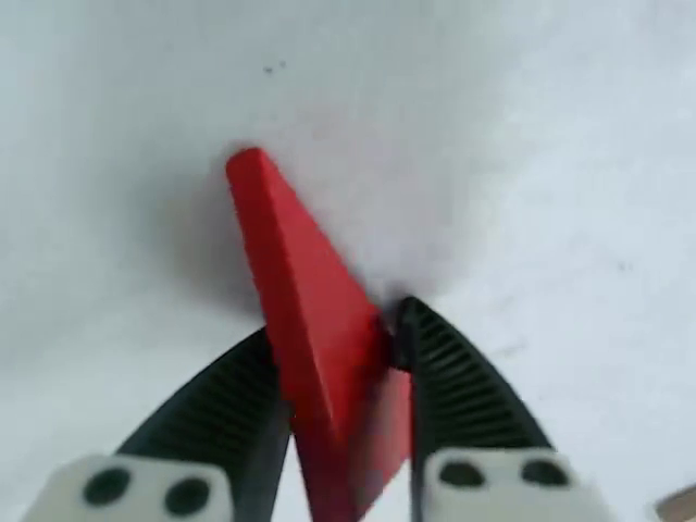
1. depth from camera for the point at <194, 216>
Maybe 11.1 centimeters.
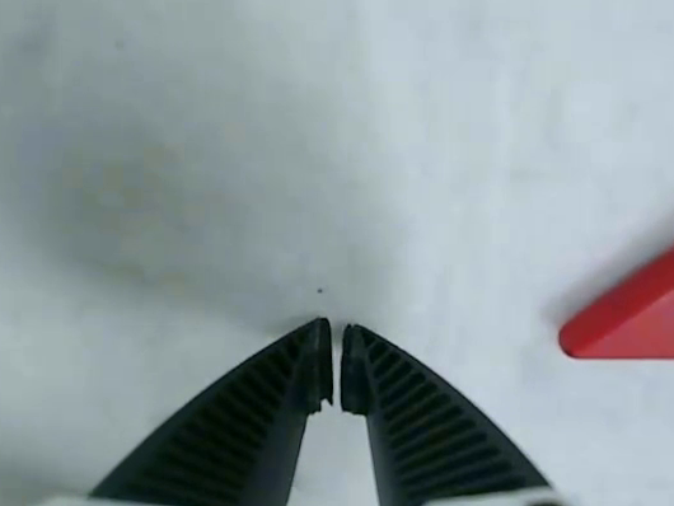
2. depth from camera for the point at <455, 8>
Maybe 8.7 centimeters.
